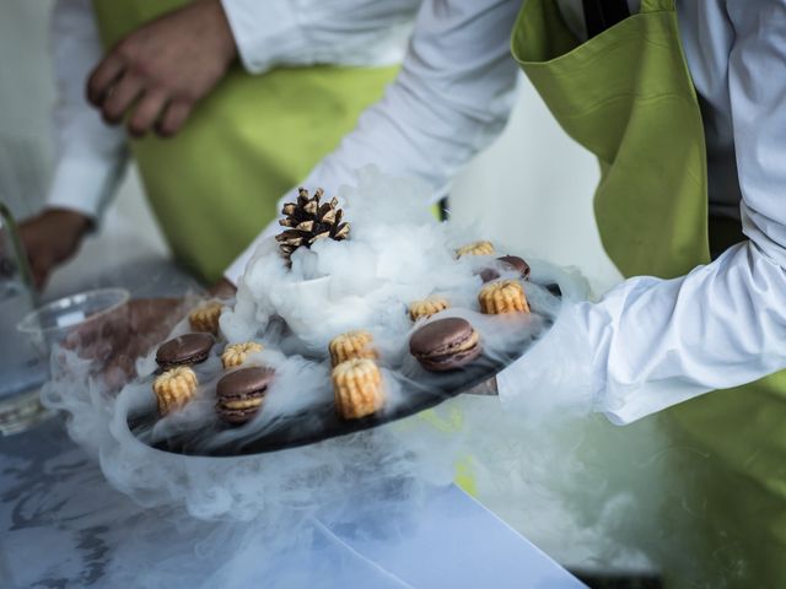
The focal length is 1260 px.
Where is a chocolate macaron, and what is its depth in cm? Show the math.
Position in the image: (445, 344)
Edges: (409, 350), (479, 339)
Span in the image = √((479 - 409)² + (350 - 339)²) = 71 px
Physical span ≈ 4.4 cm
Depth = focal length × physical span / span in the image = 1260 × 4.4 / 71 = 78.1 cm
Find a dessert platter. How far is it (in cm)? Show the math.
Position in the image: (337, 336)
Edges: (130, 410), (554, 285)
Span in the image = √((554 - 130)² + (410 - 285)²) = 442 px
Physical span ≈ 29.4 cm
Depth = focal length × physical span / span in the image = 1260 × 29.4 / 442 = 83.8 cm
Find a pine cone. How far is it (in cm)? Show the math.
Position in the image: (310, 222)
Edges: (275, 238), (340, 209)
Span in the image = √((340 - 275)² + (238 - 209)²) = 71 px
Physical span ≈ 4.9 cm
Depth = focal length × physical span / span in the image = 1260 × 4.9 / 71 = 87.0 cm
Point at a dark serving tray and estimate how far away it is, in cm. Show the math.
Position in the image: (327, 414)
Edges: (135, 436), (548, 325)
Span in the image = √((548 - 135)² + (436 - 325)²) = 428 px
Physical span ≈ 26.3 cm
Depth = focal length × physical span / span in the image = 1260 × 26.3 / 428 = 77.4 cm
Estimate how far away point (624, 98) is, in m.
1.022
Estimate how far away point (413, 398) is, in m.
0.771
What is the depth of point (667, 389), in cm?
92.1
